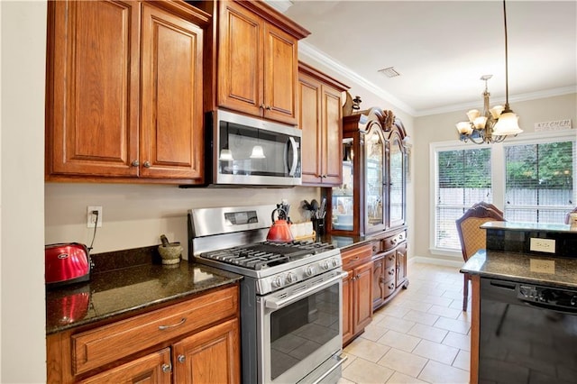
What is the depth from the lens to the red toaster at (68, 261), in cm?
141.2
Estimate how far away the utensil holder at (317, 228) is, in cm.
317.4
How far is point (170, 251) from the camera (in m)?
1.851
